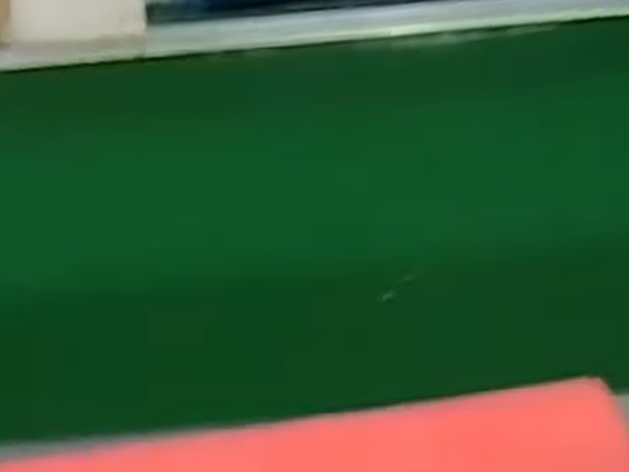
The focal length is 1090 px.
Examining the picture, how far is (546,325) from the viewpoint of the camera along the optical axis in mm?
689

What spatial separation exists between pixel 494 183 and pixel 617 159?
72 mm

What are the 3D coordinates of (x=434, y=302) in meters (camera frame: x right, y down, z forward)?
(0.074, 0.043, 0.709)

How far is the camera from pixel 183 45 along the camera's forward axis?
882 mm

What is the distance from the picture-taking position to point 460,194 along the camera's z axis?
28.06 inches

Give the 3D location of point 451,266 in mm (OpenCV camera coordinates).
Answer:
(84, 20, 709)

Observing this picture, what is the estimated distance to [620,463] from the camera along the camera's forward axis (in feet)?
1.566

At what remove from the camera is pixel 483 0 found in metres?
1.001

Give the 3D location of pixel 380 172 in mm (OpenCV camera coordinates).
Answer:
(41, -40, 724)

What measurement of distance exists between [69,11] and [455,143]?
35.5 cm

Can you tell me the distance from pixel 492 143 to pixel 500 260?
0.074m

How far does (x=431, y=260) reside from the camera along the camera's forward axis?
712 mm

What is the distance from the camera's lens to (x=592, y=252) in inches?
26.82

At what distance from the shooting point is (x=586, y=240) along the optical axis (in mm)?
684

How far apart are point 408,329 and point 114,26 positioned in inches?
14.04

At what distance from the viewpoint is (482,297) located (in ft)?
2.306
